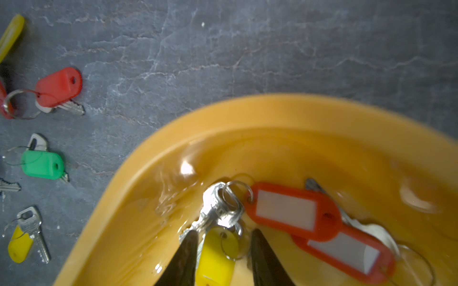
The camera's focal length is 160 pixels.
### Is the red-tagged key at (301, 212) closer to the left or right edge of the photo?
Right.

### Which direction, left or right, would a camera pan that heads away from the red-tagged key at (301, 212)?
Left.

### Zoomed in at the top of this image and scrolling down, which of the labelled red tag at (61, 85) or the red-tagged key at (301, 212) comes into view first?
The labelled red tag.

